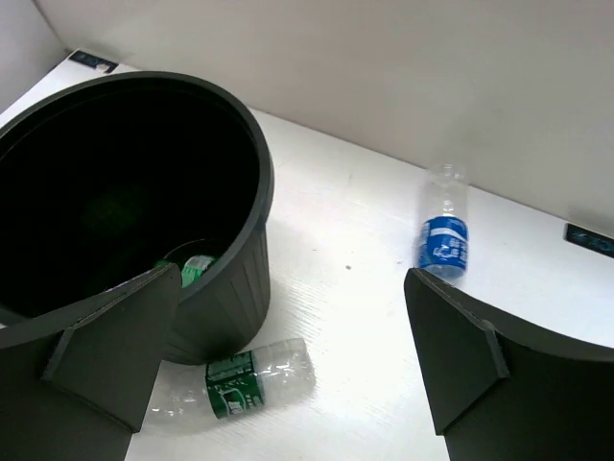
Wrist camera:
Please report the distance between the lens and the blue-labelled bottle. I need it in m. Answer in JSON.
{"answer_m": 0.493}
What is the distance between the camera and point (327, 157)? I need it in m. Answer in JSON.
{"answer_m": 0.641}
